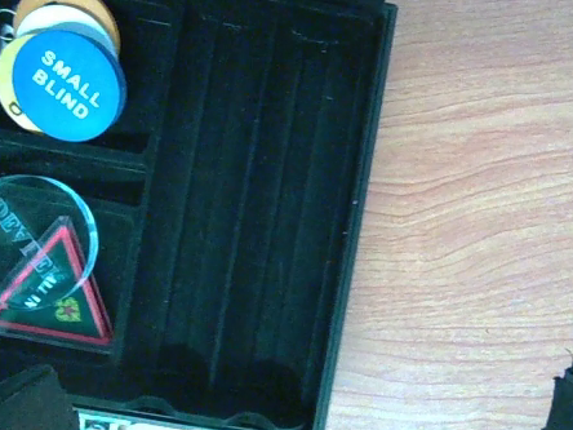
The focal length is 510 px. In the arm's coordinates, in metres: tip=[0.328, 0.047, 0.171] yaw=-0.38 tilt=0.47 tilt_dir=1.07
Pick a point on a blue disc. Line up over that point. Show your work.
Blue disc: at (70, 84)
Going straight down, the gripper lands at: (291, 293)
Error right in the image ~ -0.095 m
Error up in the image ~ 0.090 m
Image right, in the arm's axes = (cos(yaw), sin(yaw)) = (cos(-0.38), sin(-0.38)) = (0.929, -0.371)
Image up, in the arm's axes = (-sin(yaw), cos(yaw)) = (0.371, 0.929)
Move = error right * image right + error up * image up = -0.095 * (0.929, -0.371) + 0.090 * (0.371, 0.929) = (-0.055, 0.119) m
Goal = tip + move = (0.328, 0.047) + (-0.055, 0.119) = (0.273, 0.166) m
Distance to move = sqrt((-0.055)**2 + 0.119**2) = 0.131 m
Lined up before the move (within 0.02 m)? 0.131 >= 0.02, so no
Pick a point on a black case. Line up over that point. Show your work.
Black case: at (225, 187)
Going straight down, the gripper lands at: (291, 293)
Error right in the image ~ -0.031 m
Error up in the image ~ 0.048 m
Image right, in the arm's axes = (cos(yaw), sin(yaw)) = (cos(-0.38), sin(-0.38)) = (0.929, -0.371)
Image up, in the arm's axes = (-sin(yaw), cos(yaw)) = (0.371, 0.929)
Move = error right * image right + error up * image up = -0.031 * (0.929, -0.371) + 0.048 * (0.371, 0.929) = (-0.011, 0.056) m
Goal = tip + move = (0.328, 0.047) + (-0.011, 0.056) = (0.317, 0.103) m
Distance to move = sqrt((-0.011)**2 + 0.056**2) = 0.057 m
Lined up before the move (within 0.02 m)? 0.057 >= 0.02, so no
